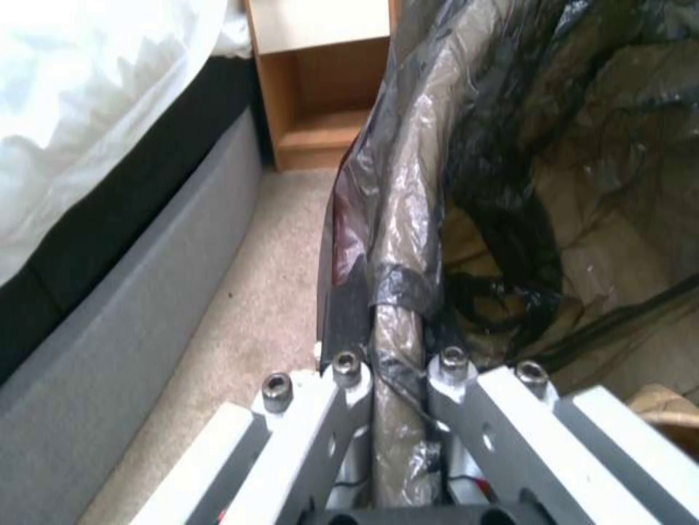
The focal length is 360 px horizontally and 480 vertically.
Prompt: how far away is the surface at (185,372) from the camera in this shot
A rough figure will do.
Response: Approx. 670 millimetres

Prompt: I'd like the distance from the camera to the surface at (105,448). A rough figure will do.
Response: Approx. 521 millimetres

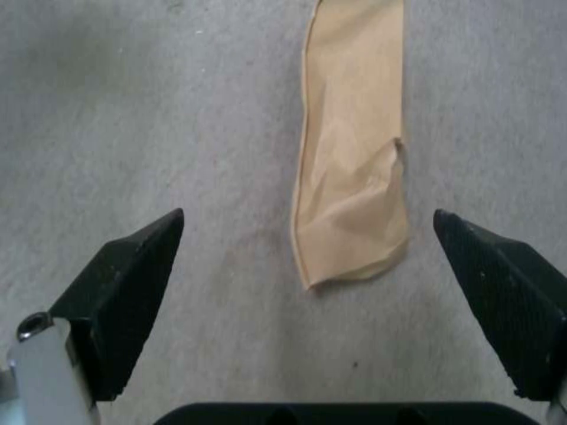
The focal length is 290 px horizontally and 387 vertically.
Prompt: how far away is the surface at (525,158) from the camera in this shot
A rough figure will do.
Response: Approx. 228 millimetres

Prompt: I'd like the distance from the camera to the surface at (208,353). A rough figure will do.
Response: Approx. 190 millimetres

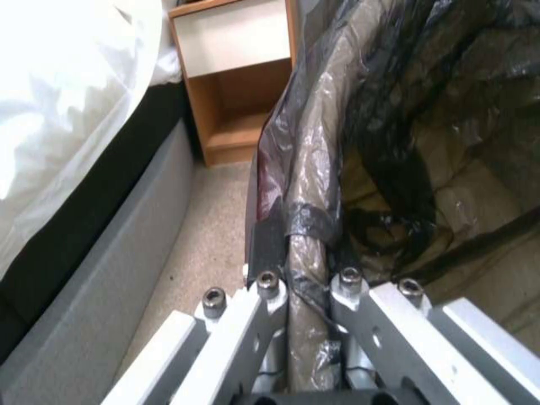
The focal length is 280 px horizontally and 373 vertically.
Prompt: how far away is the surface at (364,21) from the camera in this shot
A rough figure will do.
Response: Approx. 139 millimetres

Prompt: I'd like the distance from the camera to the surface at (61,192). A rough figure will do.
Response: Approx. 451 millimetres

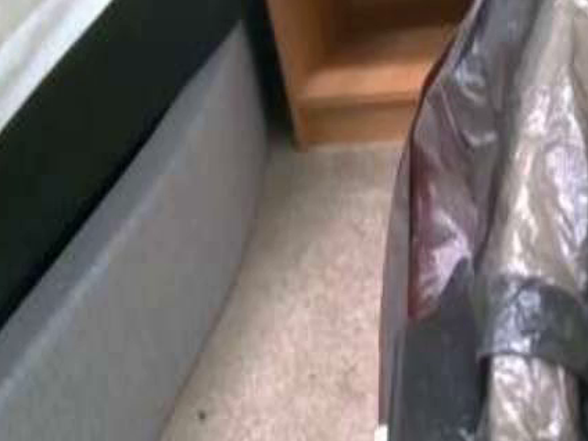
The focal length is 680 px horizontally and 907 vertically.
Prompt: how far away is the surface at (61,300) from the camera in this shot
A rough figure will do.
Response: Approx. 626 millimetres

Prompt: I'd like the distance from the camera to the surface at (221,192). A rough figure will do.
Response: Approx. 885 millimetres

